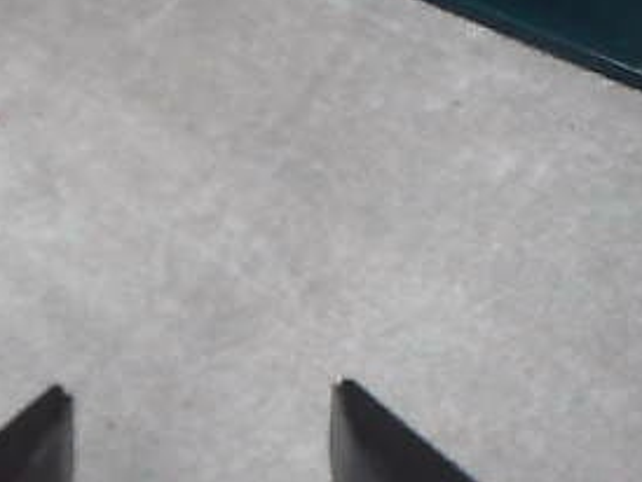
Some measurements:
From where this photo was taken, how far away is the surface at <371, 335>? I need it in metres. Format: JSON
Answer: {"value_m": 0.307}
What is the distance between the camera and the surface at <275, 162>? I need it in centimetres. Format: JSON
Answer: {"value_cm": 33.5}
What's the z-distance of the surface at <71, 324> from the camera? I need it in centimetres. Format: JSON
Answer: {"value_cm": 32.7}
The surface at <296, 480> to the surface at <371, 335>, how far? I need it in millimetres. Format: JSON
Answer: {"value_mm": 46}
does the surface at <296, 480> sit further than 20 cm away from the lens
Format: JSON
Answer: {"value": true}
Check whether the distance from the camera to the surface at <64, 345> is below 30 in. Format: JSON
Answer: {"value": true}
